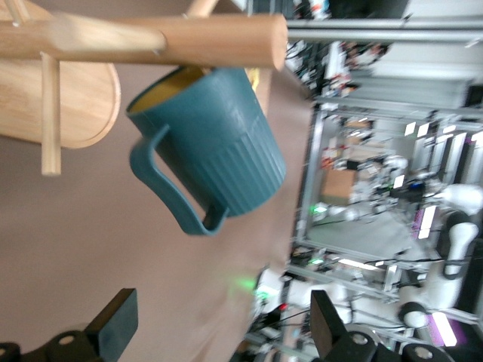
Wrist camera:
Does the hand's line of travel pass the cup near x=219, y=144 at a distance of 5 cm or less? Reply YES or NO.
NO.
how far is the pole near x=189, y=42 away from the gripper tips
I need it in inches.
5.3 in.
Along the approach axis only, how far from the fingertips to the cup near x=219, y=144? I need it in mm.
9 mm.
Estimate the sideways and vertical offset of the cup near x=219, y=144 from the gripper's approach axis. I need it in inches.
Left: 0.1 in, then up: 3.3 in.
